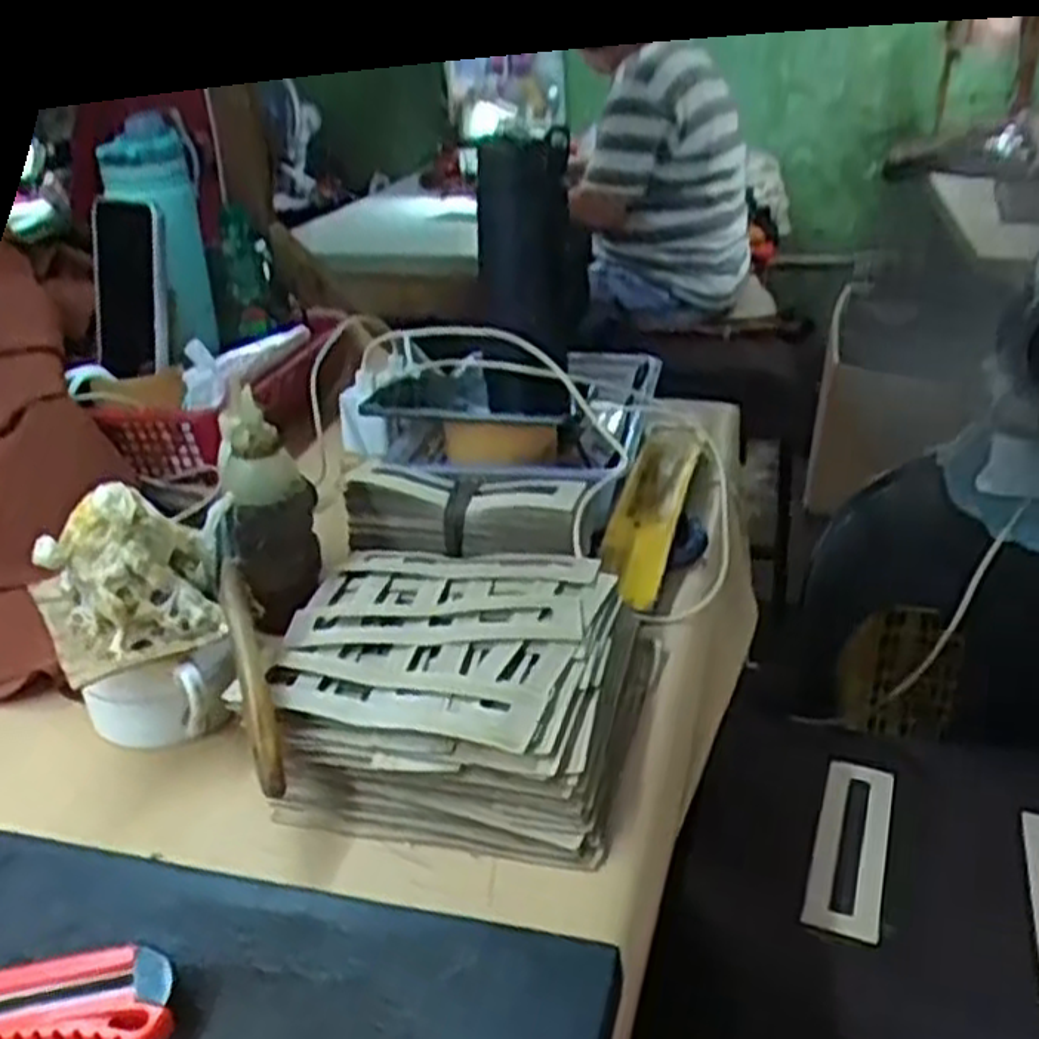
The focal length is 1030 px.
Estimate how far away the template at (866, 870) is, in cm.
64.9
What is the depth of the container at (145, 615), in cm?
53.2
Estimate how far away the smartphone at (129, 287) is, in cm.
84.2
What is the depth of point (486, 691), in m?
0.527
